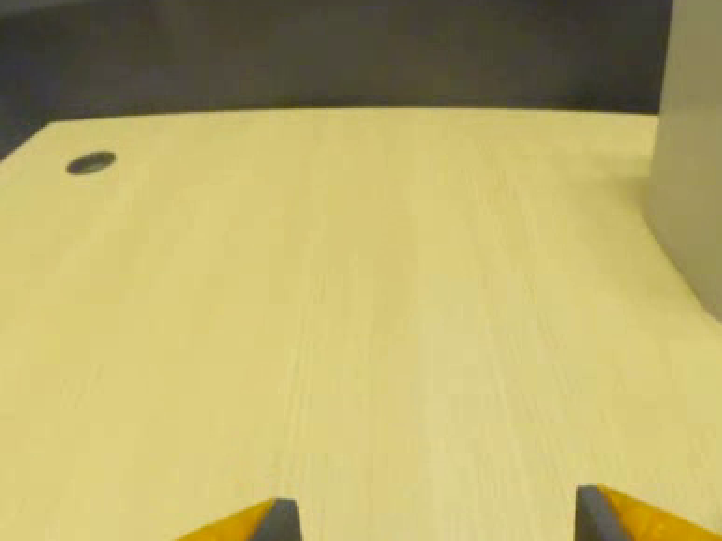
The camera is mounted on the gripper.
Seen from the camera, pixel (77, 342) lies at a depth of 15 inches.
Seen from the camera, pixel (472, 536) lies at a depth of 10 inches.
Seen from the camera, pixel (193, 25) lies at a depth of 27 inches.
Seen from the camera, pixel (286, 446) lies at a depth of 12 inches.
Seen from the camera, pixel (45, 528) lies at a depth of 10 inches.
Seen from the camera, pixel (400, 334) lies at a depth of 15 inches.
